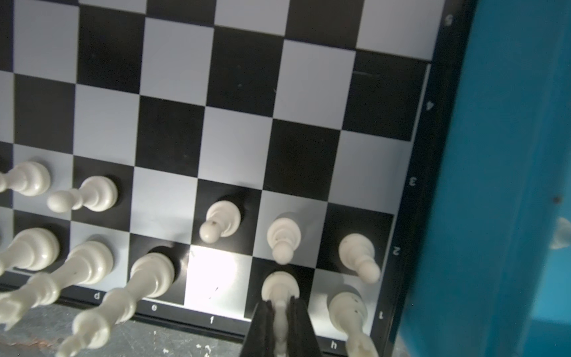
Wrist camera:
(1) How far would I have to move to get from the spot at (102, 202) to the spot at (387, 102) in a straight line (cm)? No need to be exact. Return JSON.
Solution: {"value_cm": 14}
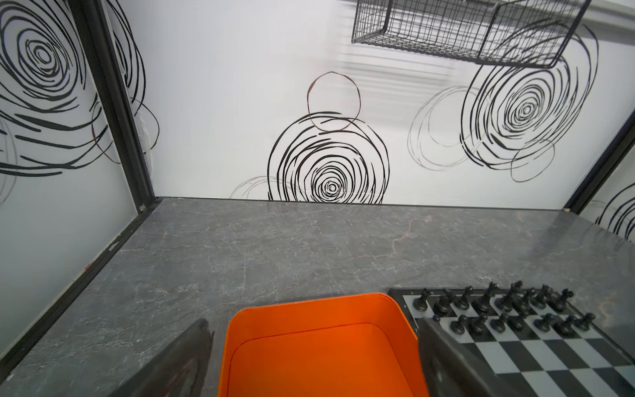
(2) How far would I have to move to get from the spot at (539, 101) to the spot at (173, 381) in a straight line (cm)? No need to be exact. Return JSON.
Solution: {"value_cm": 80}
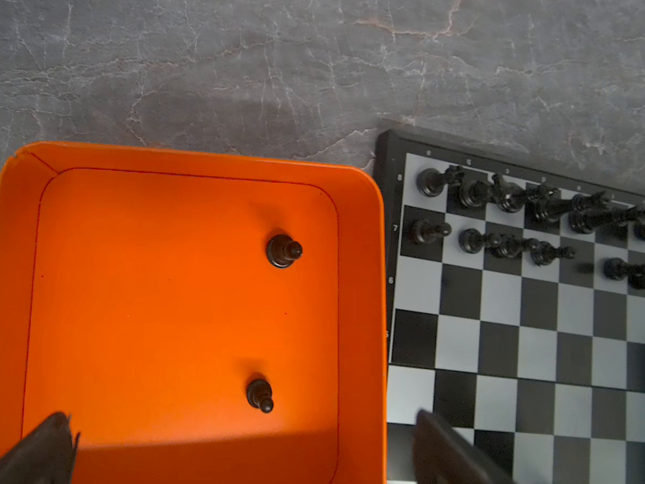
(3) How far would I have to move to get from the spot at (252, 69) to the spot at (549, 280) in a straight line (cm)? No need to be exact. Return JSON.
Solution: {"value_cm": 25}
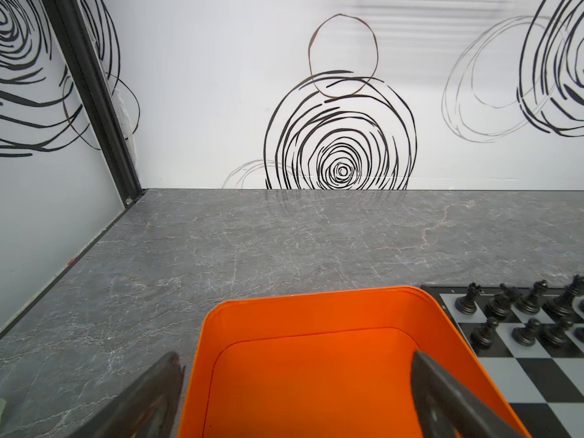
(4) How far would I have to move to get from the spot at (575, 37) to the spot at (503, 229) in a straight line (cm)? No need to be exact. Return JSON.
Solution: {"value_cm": 33}
